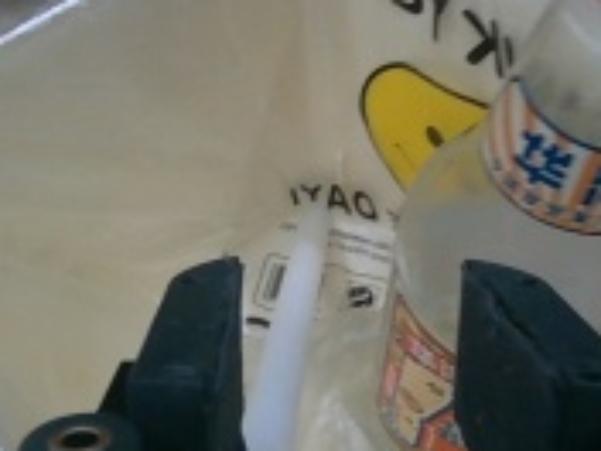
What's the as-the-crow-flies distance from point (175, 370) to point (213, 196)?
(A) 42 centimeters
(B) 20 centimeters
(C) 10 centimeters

B

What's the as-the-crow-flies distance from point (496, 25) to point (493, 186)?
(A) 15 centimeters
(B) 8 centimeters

B

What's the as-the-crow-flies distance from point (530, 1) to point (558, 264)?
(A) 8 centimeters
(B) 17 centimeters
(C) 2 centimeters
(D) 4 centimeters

A

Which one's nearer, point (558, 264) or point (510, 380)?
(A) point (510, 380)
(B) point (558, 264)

A

